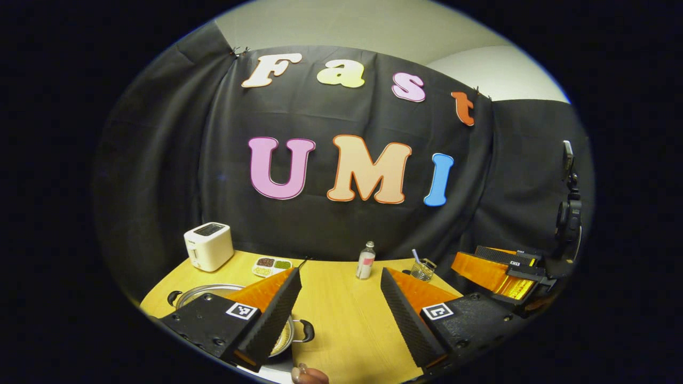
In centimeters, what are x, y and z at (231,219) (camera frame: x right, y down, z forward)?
(-53.1, 12.5, 69.5)

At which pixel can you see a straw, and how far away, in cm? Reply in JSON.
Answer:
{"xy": [415, 254], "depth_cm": 62.7}

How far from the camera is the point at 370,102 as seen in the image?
647 mm

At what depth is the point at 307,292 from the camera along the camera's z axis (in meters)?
0.49

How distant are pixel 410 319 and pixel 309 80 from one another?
0.90 meters

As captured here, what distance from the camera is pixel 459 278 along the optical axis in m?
0.81

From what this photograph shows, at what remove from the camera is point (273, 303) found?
81 mm

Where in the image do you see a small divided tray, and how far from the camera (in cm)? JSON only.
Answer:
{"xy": [271, 265], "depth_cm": 60.1}

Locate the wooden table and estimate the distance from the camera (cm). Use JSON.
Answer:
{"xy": [341, 320], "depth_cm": 37.4}

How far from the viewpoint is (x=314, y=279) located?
0.58 m

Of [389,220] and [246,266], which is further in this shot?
[389,220]

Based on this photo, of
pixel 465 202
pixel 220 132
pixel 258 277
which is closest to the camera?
pixel 258 277

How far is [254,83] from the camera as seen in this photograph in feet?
1.92

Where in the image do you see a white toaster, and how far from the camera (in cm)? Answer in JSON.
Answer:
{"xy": [209, 246], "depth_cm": 44.7}

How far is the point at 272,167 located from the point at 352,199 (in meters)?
0.38

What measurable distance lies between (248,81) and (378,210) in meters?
0.98

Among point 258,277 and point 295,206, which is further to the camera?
point 295,206

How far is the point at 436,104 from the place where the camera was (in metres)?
0.66

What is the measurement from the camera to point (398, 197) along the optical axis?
2.361 feet

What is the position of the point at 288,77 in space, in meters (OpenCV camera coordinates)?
(-0.254, -0.645, 0.598)

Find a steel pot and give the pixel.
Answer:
(200, 292)

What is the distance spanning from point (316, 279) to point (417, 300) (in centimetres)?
59.0

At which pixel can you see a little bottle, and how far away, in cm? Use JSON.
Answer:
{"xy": [366, 261], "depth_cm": 59.5}
